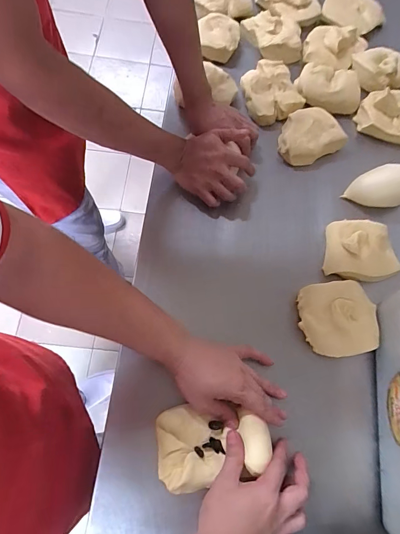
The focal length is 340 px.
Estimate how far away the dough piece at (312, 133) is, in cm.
62.1
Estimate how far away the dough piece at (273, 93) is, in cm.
65.2
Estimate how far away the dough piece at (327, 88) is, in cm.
65.8
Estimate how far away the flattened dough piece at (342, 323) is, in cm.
50.4
